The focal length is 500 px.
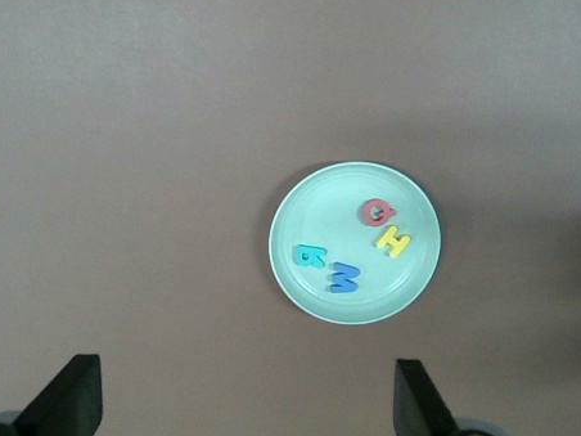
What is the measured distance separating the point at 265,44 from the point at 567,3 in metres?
0.338

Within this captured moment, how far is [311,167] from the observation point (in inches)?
23.06

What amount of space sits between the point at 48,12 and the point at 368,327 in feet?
1.734

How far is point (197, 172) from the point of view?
583 mm

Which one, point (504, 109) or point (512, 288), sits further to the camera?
point (512, 288)

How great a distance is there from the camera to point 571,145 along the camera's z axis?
58.7 cm

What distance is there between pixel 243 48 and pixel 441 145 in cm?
25.5

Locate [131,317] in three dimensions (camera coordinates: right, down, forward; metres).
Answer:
(-0.201, 0.125, 0.630)

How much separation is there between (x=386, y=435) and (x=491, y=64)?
492mm

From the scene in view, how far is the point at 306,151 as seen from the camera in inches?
22.85

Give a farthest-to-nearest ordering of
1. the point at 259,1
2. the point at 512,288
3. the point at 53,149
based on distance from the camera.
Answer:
the point at 512,288, the point at 53,149, the point at 259,1

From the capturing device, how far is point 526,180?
0.597 m

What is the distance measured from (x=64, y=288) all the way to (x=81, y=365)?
52.9cm

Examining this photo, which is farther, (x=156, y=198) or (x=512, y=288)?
(x=512, y=288)

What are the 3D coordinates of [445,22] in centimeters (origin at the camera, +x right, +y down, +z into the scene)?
(17.2, -21.8, 54.6)

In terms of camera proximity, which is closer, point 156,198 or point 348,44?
point 348,44

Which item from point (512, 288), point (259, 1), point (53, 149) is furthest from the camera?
point (512, 288)

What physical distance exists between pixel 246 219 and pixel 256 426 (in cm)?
28.7

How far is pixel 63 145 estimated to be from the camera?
570mm

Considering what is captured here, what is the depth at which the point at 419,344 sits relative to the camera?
2.133ft

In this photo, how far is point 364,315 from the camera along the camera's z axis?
0.613m

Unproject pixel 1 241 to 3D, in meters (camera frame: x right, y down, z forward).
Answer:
(-0.352, 0.028, 0.598)

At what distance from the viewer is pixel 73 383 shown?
131 millimetres
